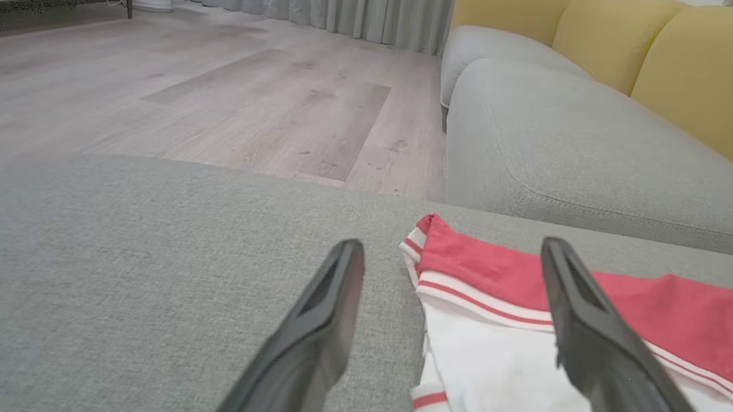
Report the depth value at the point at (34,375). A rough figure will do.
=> 19 centimeters.
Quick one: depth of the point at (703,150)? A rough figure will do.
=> 82 centimeters.
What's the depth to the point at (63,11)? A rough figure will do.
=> 256 centimeters.
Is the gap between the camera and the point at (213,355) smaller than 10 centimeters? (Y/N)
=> N.
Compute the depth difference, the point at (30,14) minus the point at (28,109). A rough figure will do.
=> 100 centimeters.
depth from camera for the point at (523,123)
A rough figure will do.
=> 76 centimeters.
